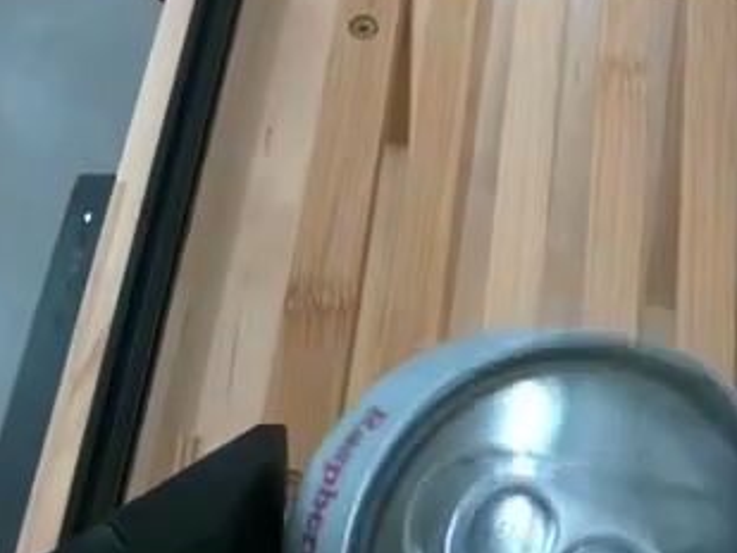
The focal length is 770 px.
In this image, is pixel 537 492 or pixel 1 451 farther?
pixel 1 451

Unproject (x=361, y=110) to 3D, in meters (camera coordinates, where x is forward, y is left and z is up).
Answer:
(0.233, 0.002, 0.049)

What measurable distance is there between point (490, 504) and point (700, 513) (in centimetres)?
2.2

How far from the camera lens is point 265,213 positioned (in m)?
0.410

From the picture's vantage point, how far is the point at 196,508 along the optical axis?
3.25 inches

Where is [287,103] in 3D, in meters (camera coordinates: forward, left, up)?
(0.430, 0.044, 0.093)

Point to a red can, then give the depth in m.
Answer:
(564, 547), 0.077 m

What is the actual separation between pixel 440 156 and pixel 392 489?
0.525ft

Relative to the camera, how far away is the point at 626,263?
8.45 inches

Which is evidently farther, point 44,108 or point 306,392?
point 44,108

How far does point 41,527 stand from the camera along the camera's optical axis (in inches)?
13.72

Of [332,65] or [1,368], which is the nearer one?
[332,65]

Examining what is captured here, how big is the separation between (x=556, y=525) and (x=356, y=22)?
199 millimetres

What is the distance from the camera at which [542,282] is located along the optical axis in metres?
0.214

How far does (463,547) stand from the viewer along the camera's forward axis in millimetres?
77

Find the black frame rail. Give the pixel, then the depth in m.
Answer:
[151, 201], 0.399 m

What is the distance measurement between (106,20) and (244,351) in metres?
1.280

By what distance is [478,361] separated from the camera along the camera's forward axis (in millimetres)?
85

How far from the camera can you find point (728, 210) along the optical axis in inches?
8.64
